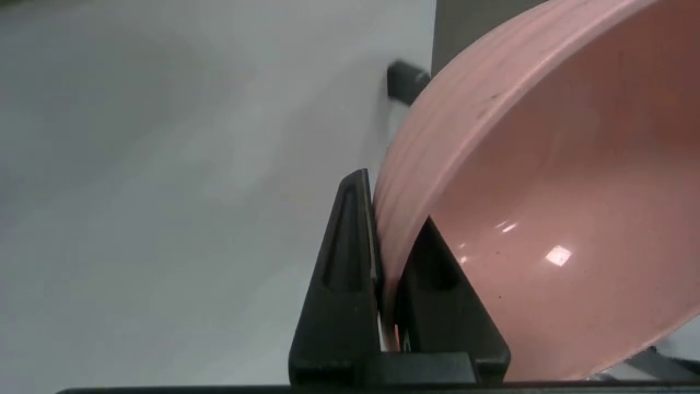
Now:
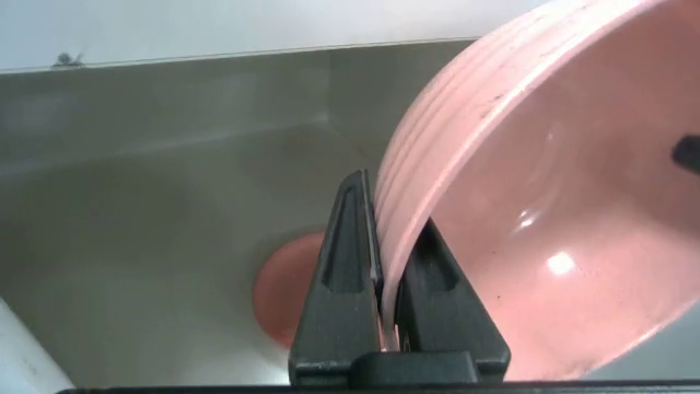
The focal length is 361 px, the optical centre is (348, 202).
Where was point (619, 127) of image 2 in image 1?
out of view
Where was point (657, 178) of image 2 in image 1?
out of view
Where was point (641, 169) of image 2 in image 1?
out of view
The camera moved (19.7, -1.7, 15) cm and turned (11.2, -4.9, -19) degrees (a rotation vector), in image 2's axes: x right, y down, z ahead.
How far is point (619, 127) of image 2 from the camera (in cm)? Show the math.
Match in image 1: out of view, so can't triangulate
Depth ≈ 14.0 cm
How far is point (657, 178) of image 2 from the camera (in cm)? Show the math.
Match in image 1: out of view, so can't triangulate
Depth ≈ 14.2 cm
